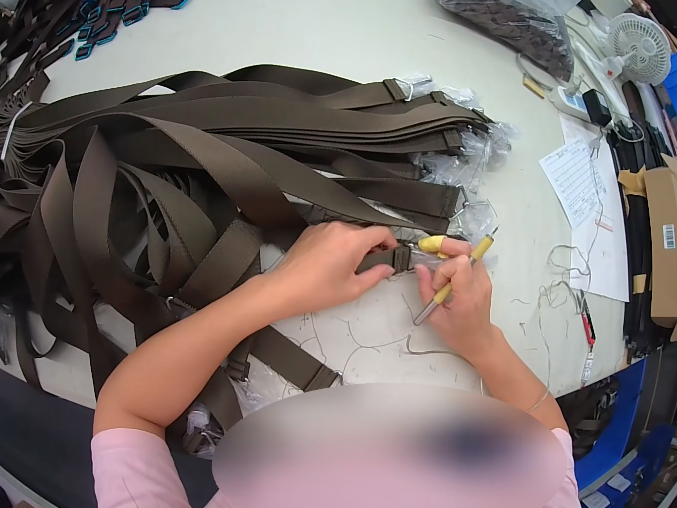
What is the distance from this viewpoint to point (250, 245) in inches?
11.43

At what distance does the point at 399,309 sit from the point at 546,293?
254 mm

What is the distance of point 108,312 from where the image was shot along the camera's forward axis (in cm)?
29.2

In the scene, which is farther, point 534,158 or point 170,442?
point 534,158

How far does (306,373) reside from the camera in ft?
1.053

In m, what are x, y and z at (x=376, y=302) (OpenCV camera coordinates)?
(0.044, 0.056, 0.348)

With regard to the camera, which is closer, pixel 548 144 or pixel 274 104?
pixel 274 104

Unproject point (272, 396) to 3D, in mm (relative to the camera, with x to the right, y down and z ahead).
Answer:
(-73, 156, 301)

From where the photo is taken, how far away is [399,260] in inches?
13.10

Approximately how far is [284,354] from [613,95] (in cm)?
103.5

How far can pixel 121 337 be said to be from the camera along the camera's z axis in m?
0.293

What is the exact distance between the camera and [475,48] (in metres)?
0.446

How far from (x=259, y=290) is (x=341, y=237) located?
0.090 meters

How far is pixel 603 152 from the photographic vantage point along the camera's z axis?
1.553 ft

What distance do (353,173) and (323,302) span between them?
0.547 feet

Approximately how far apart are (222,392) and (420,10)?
705 millimetres

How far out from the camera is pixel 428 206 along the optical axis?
1.161ft

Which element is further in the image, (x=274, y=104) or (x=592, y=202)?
(x=592, y=202)

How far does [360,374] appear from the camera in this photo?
33.2 cm

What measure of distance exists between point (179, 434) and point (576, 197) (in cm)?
71.7

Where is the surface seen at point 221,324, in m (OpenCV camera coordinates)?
(-0.105, 0.063, 0.253)
